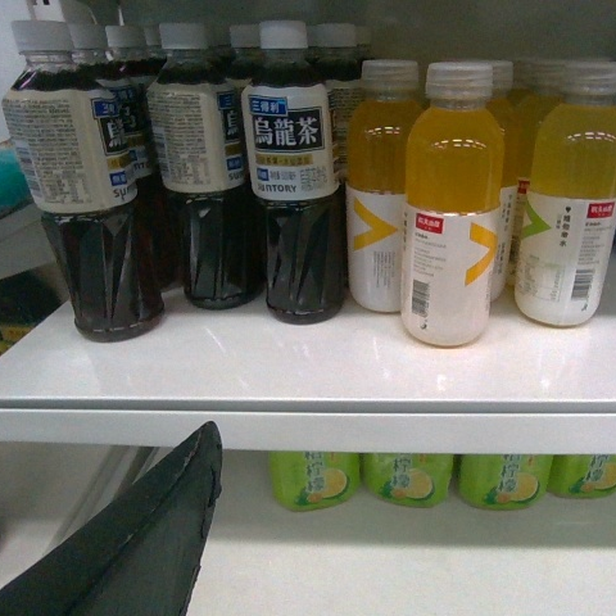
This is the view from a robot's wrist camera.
> Distance from the jaw tips to the cap at (279, 35) along the approach axis (millimeters)? Reply in plain English.
I'd say 298 mm.
> Could you tell me how far to the left or right the cap at (279, 35) is from the fingers (millimeters)? Reply in plain English.
It comes to 82 mm to the left.
